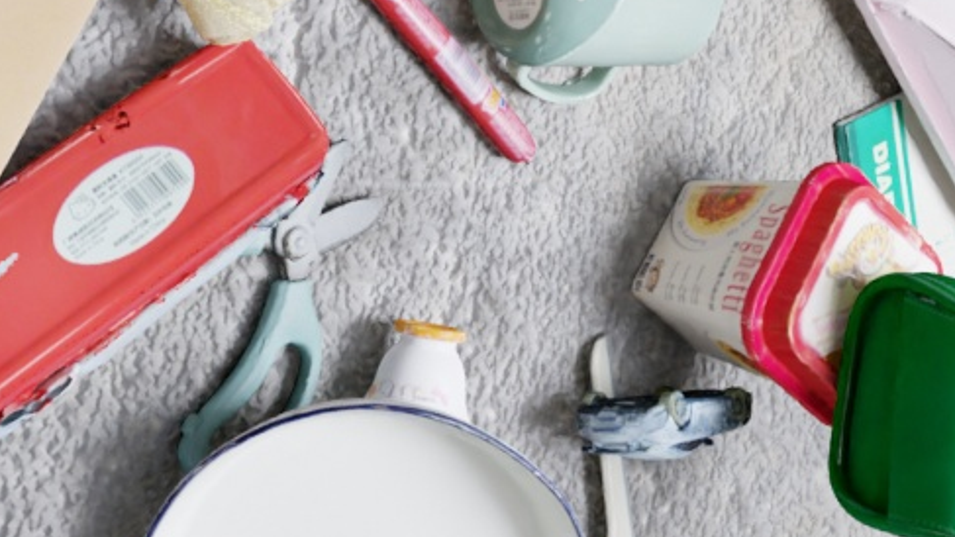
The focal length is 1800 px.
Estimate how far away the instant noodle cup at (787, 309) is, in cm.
95.6
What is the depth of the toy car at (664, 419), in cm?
94.2
